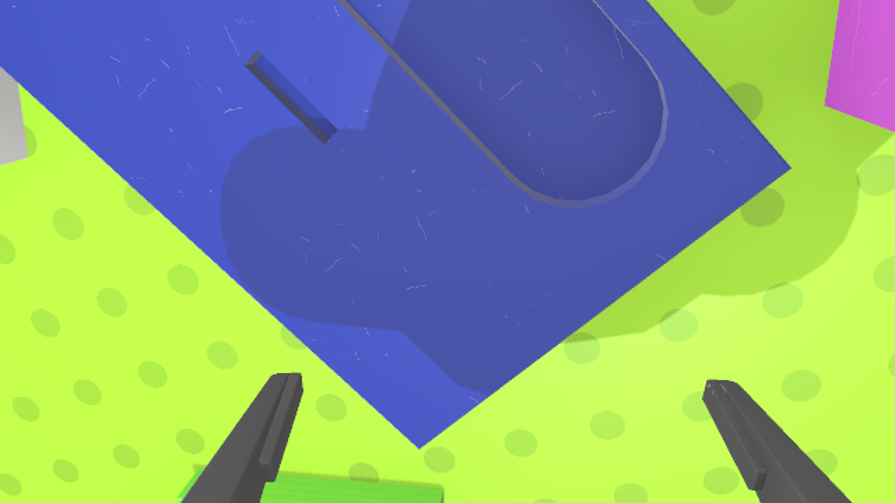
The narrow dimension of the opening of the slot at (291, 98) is 5 mm.
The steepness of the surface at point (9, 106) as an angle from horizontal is 90 deg.
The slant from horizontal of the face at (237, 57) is 0 deg.
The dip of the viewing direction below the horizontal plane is 67 deg.
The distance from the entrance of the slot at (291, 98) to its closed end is 5 mm.
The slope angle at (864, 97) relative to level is 90 deg.
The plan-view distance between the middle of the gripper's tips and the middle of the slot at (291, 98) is 66 mm.
